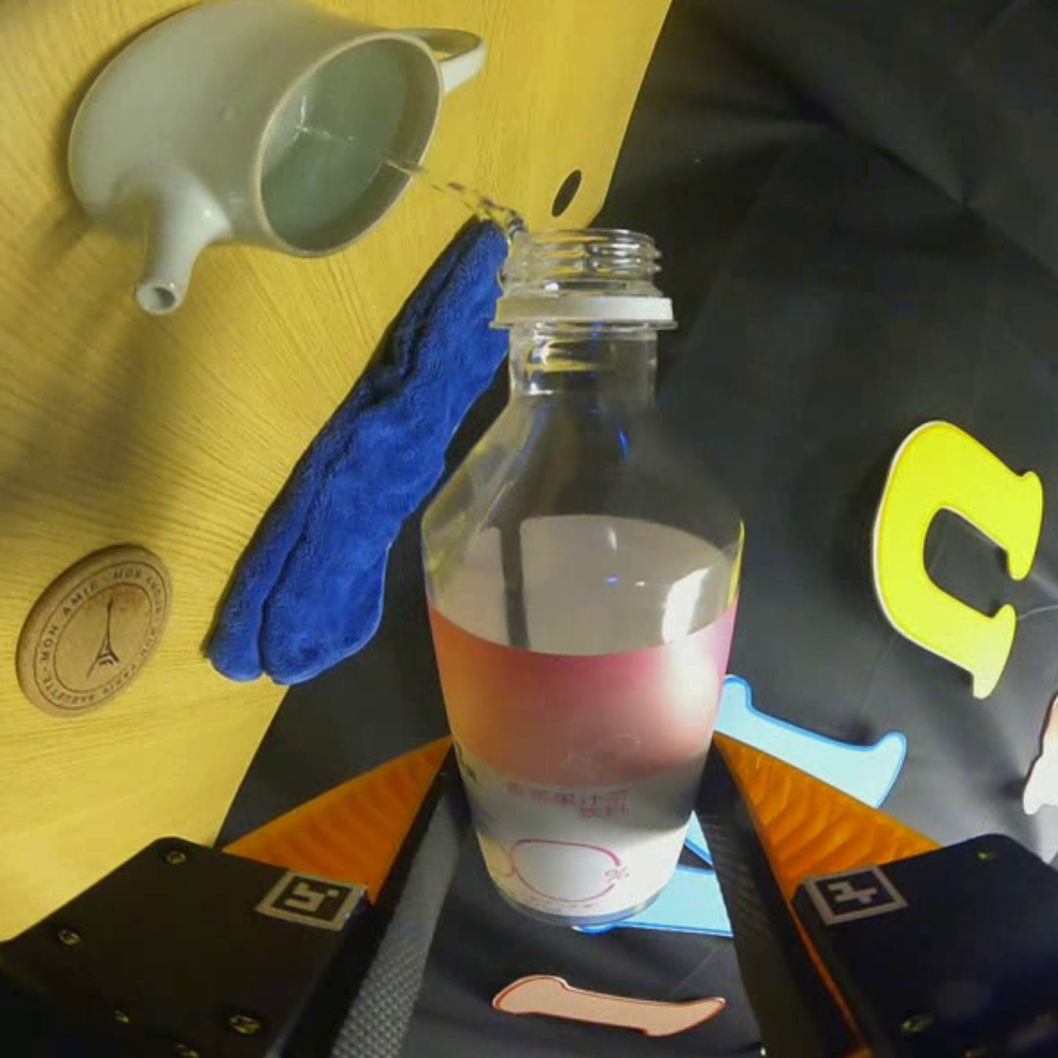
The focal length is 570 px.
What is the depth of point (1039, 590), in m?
0.592
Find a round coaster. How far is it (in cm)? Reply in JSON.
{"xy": [131, 592], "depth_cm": 19.2}
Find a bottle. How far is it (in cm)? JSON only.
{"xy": [578, 520], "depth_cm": 8.9}
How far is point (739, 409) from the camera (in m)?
0.633
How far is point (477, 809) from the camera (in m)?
0.118
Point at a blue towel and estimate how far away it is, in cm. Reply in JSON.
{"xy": [298, 615], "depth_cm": 32.9}
